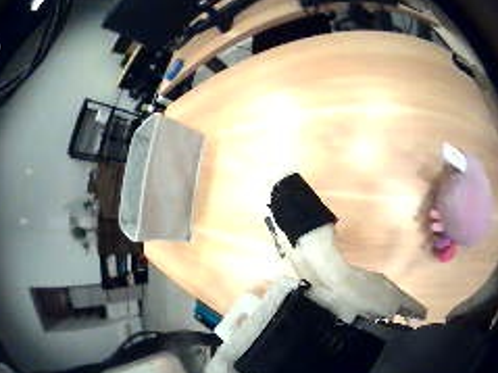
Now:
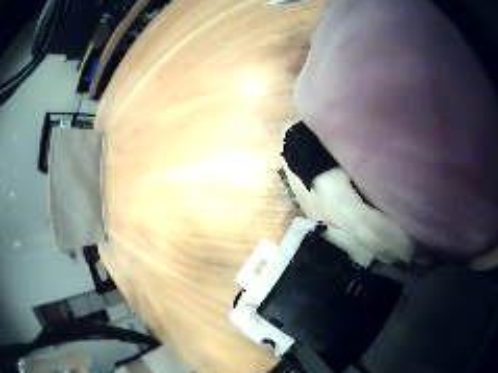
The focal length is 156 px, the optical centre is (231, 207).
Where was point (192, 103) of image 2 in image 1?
[367, 160]
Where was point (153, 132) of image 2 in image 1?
[326, 162]
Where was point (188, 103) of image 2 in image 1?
[364, 158]
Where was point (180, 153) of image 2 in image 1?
[358, 184]
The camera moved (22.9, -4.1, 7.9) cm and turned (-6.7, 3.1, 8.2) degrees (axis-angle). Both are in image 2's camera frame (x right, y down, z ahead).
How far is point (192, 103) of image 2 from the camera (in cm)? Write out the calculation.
Match in image 1: (367, 160)
Lens distortion: too large to triangulate
Depth by eye ≈ 11.6 cm
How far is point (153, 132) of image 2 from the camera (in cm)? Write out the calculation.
Match in image 1: (326, 162)
Lens distortion: too large to triangulate
Depth by eye ≈ 16.0 cm
